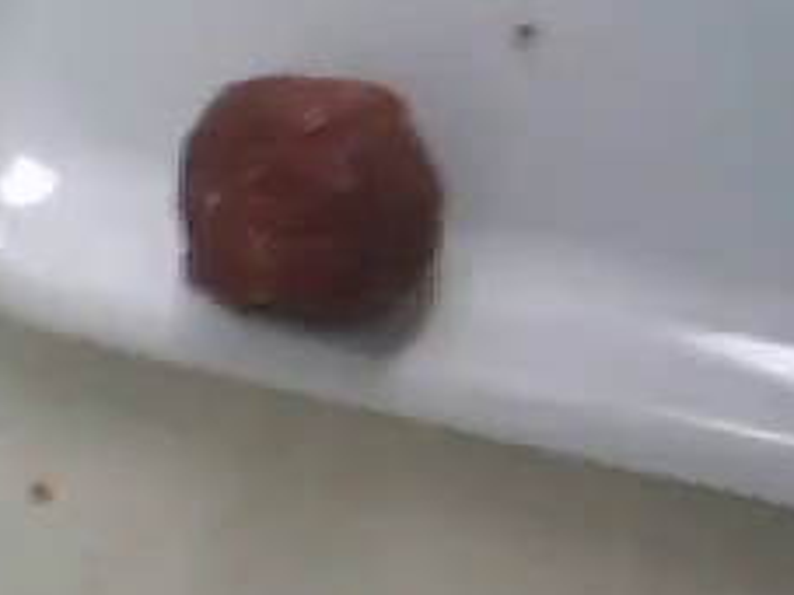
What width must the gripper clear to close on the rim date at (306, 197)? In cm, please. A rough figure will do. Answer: 3 cm
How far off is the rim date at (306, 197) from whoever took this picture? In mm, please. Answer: 170 mm
